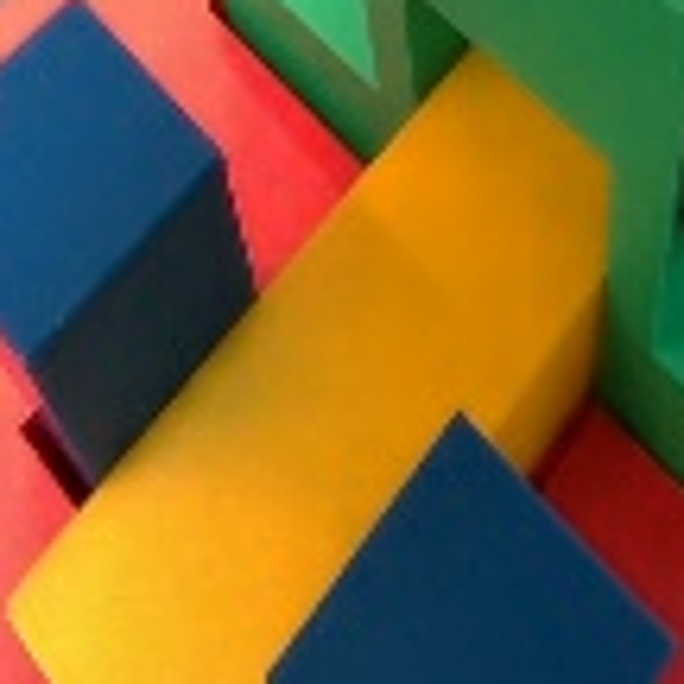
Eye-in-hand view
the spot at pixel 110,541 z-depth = 13.9 centimeters.
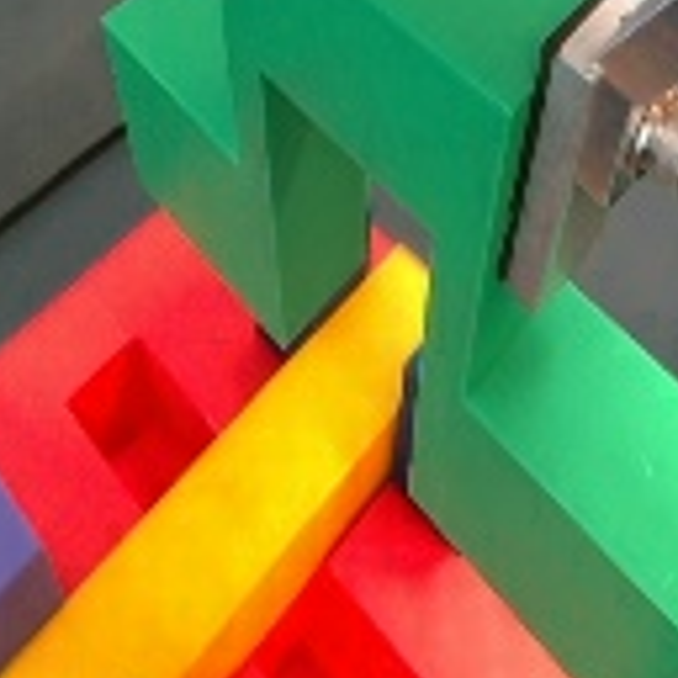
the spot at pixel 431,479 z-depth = 18.5 centimeters.
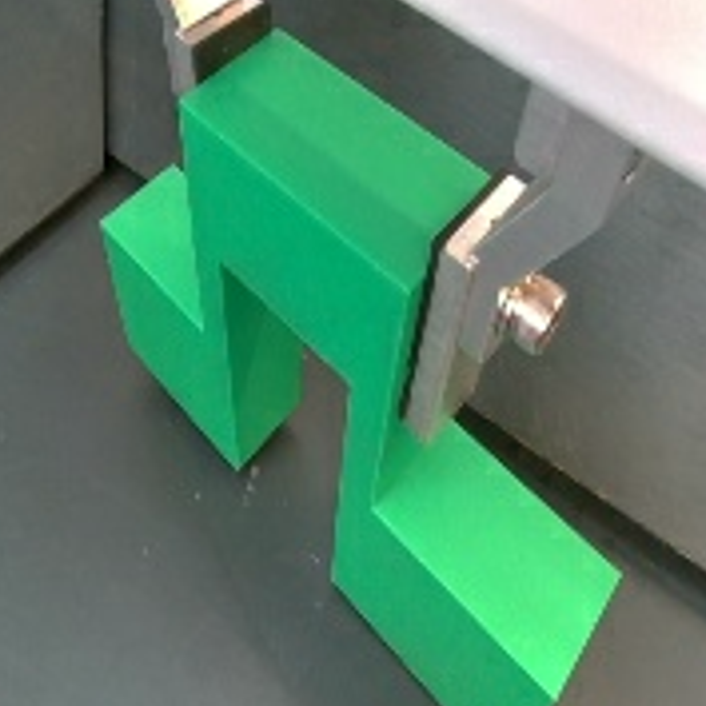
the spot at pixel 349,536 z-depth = 17.8 centimeters.
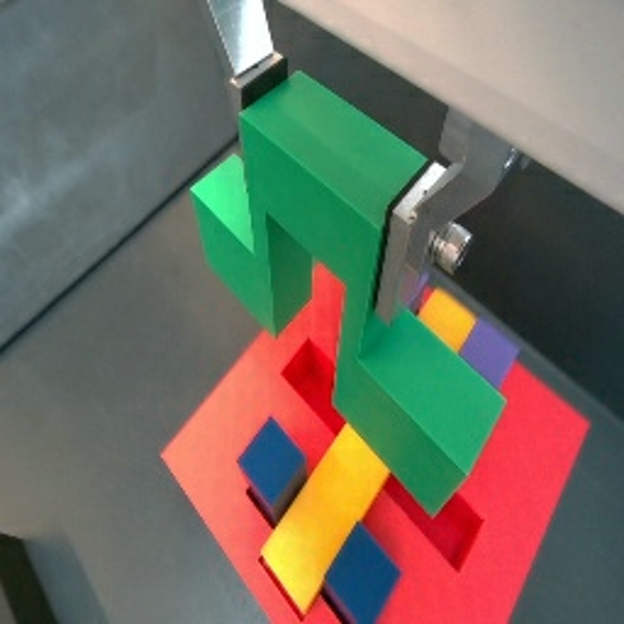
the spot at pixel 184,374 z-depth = 37.1 centimeters.
